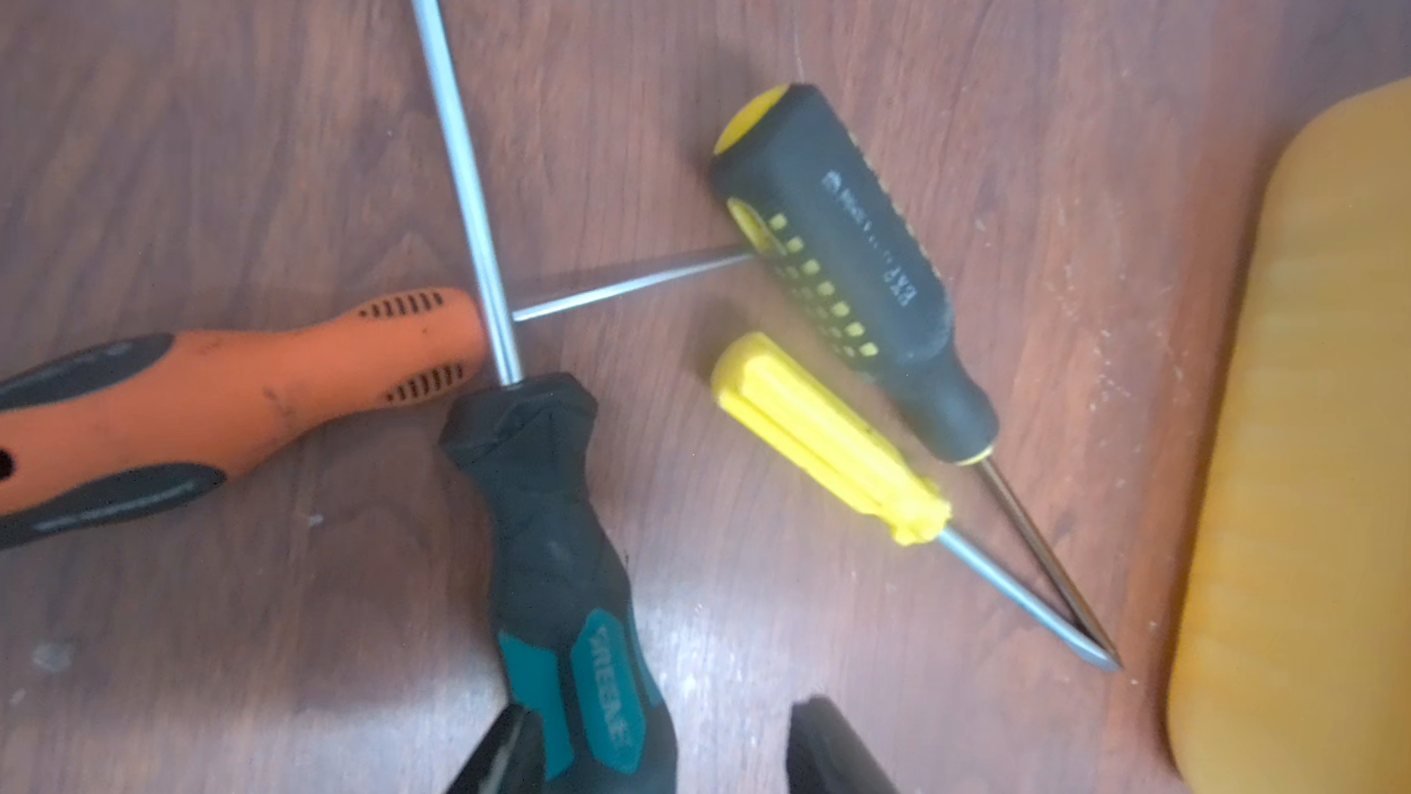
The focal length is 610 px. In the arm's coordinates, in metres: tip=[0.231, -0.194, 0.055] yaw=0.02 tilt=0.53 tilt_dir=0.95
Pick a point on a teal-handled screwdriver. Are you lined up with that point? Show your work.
Teal-handled screwdriver: pixel (569, 617)
Spot straight below the gripper: (640, 666)
Offset right in the picture ≈ -0.014 m
Offset up in the picture ≈ 0.011 m
Picture right, in the arm's axes = (cos(yaw), sin(yaw)) = (cos(0.02), sin(0.02)) = (1.000, 0.020)
Picture up, in the arm's axes = (-sin(yaw), cos(yaw)) = (-0.020, 1.000)
Move = offset right × picture right + offset up × picture up = -0.014 × (1.000, 0.020) + 0.011 × (-0.020, 1.000) = (-0.014, 0.011) m
New position = tip + move = (0.231, -0.194) + (-0.014, 0.011) = (0.217, -0.183) m
Length of the move = √((-0.014)² + 0.011²) = 0.018 m
Lined up (within 0.02 m)? 0.018 < 0.02, so yes
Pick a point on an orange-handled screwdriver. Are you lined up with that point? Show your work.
Orange-handled screwdriver: pixel (196, 422)
Spot straight below the gripper: (640, 666)
Offset right in the picture ≈ -0.068 m
Offset up in the picture ≈ 0.044 m
Picture right, in the arm's axes = (cos(yaw), sin(yaw)) = (cos(0.02), sin(0.02)) = (1.000, 0.020)
Picture up, in the arm's axes = (-sin(yaw), cos(yaw)) = (-0.020, 1.000)
Move = offset right × picture right + offset up × picture up = -0.068 × (1.000, 0.020) + 0.044 × (-0.020, 1.000) = (-0.069, 0.043) m
New position = tip + move = (0.231, -0.194) + (-0.069, 0.043) = (0.162, -0.151) m
Length of the move = √((-0.069)² + 0.043²) = 0.081 m
Lined up (within 0.02 m)? 0.081 ≥ 0.02, so no
